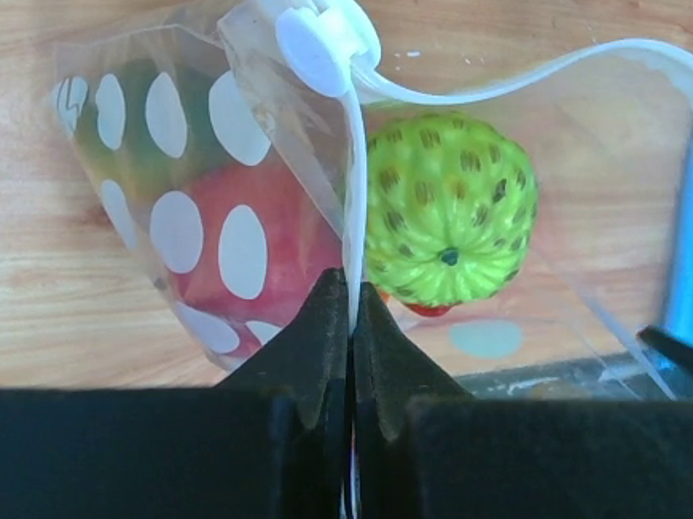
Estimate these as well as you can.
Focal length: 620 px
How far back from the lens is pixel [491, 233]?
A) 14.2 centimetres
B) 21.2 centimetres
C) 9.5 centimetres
B
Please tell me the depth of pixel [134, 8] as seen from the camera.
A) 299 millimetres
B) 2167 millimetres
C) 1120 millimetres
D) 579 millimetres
A
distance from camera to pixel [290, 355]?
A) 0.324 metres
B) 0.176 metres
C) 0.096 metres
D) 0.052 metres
C
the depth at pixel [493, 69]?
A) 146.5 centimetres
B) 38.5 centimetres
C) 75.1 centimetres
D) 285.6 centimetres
B
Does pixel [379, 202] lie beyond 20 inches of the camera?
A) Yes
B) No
B
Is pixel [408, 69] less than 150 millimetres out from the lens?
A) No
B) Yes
A
